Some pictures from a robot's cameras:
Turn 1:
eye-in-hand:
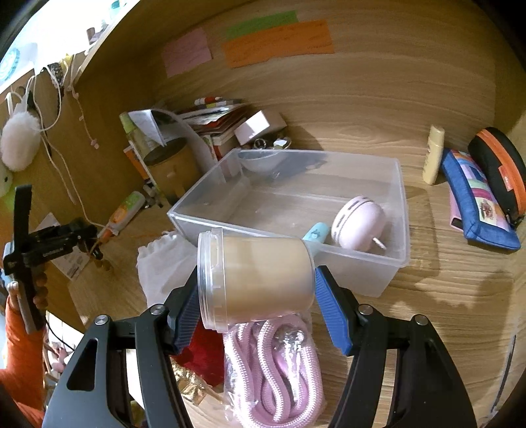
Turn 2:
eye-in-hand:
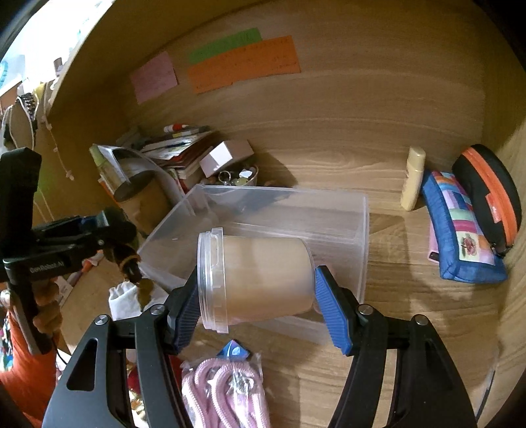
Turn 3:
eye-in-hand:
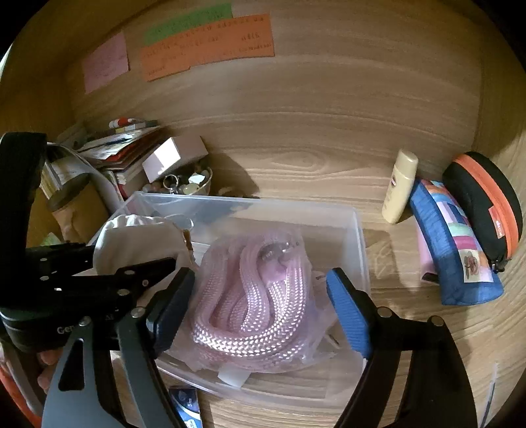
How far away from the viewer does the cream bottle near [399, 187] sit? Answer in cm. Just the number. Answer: 21
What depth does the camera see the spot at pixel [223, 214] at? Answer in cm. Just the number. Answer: 21
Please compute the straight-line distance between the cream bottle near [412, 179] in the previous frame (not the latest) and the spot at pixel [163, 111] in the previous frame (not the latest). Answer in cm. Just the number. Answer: 50
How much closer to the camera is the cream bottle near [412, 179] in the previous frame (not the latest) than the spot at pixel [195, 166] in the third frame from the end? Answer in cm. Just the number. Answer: 14
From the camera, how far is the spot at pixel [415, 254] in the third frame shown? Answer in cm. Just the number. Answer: 20
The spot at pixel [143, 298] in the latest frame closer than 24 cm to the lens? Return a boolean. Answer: True
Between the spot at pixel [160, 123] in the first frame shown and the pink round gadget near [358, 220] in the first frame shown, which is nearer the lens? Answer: pink round gadget near [358, 220] in the first frame shown
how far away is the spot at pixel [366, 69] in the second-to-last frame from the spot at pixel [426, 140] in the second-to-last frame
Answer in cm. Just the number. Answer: 14
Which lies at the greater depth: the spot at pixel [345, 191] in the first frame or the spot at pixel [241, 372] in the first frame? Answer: spot at pixel [345, 191] in the first frame
